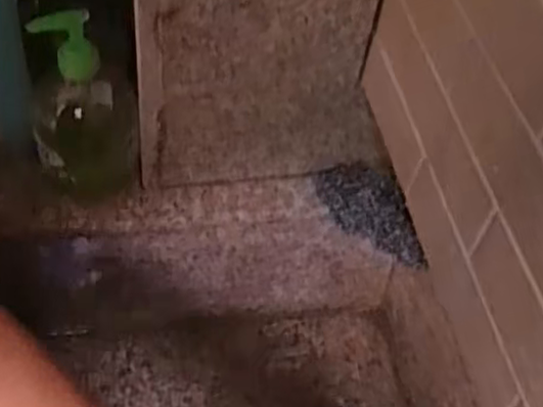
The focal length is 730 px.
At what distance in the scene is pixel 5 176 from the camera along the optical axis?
0.611m

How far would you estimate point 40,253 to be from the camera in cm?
65.1

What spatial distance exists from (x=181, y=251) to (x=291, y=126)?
16.4 cm

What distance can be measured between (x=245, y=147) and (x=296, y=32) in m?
0.128

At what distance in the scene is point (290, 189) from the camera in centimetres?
65.3

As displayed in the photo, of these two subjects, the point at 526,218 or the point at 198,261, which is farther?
the point at 198,261

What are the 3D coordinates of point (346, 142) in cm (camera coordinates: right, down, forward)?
(6.4, -5.5, 65.1)

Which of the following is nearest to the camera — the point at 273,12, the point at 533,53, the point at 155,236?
the point at 533,53

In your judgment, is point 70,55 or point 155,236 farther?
point 155,236

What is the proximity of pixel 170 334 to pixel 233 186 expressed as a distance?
0.239 metres

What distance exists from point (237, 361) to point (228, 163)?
0.864 feet

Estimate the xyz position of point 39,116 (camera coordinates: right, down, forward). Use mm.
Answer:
(-194, -72, 586)

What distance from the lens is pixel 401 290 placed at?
0.758 m

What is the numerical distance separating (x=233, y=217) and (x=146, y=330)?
9.27 inches

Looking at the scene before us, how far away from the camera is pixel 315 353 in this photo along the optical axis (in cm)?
81.9

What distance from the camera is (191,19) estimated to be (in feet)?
1.669

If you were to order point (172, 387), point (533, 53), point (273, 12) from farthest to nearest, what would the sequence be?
point (172, 387), point (273, 12), point (533, 53)

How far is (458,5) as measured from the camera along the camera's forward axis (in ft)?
1.368

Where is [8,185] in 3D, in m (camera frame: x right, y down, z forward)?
(-0.229, -0.015, 0.613)

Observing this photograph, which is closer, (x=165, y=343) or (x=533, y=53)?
(x=533, y=53)

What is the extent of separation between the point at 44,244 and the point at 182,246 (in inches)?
5.01

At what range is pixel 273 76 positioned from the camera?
0.571 m

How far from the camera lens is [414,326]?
73.7cm
